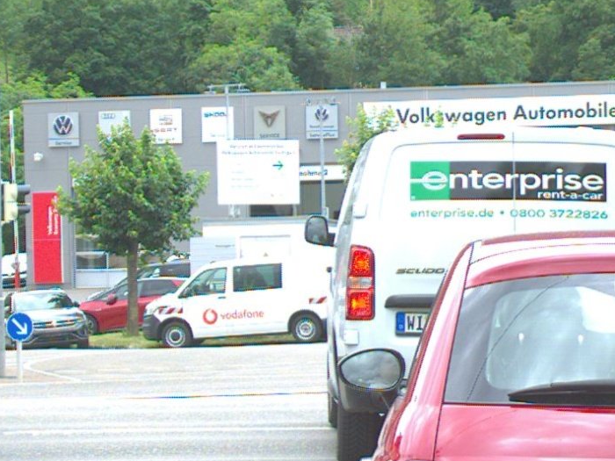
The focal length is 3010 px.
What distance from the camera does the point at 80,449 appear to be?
19076 mm

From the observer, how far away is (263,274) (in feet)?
223

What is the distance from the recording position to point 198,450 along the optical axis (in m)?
19.0

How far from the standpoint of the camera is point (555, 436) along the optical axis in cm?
714

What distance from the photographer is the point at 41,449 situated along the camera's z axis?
1916cm

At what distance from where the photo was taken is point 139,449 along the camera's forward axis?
18907 mm

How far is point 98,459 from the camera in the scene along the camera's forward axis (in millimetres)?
18575

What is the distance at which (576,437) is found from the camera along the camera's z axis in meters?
7.08
